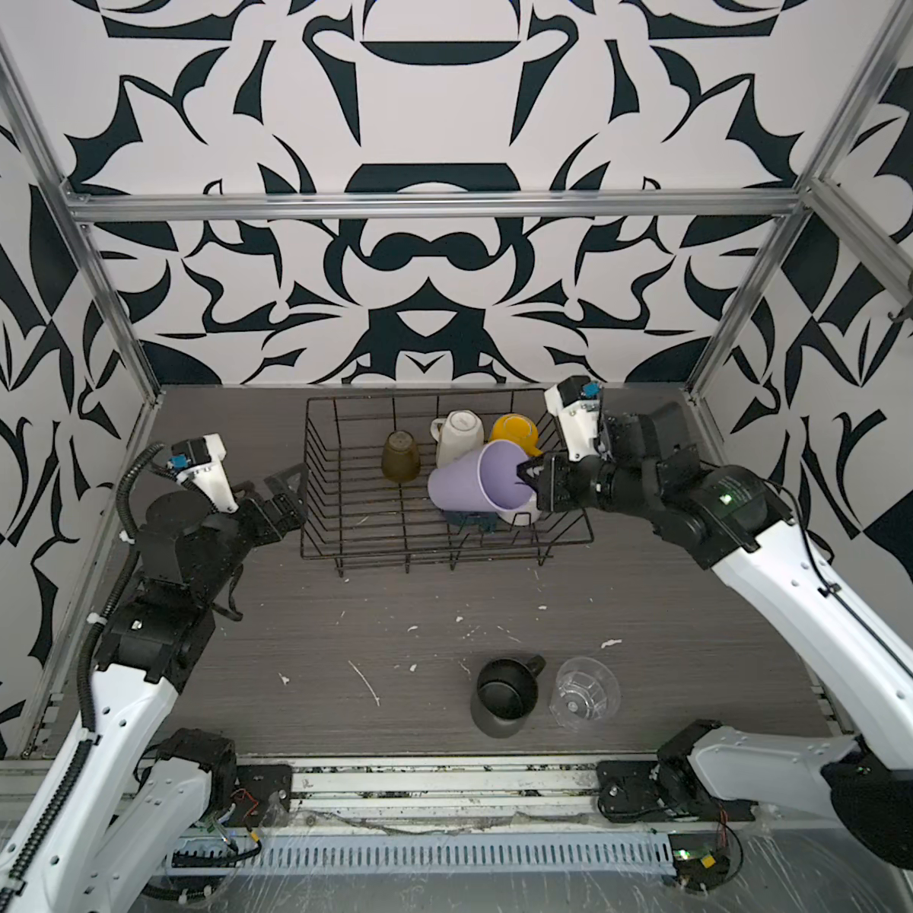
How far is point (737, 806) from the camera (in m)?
0.74
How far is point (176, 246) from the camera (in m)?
1.03
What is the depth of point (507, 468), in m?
0.73
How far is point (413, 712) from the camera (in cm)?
82.2
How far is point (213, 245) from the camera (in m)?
1.03
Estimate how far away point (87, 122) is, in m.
0.87
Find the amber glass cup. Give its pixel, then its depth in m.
(401, 458), 1.019 m
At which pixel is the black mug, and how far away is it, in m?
(506, 690), 0.833 m
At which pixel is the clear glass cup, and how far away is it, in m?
(586, 694), 0.832 m
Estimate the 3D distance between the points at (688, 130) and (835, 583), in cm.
73.6
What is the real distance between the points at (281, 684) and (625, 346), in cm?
92.2
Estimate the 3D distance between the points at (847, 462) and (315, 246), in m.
0.92
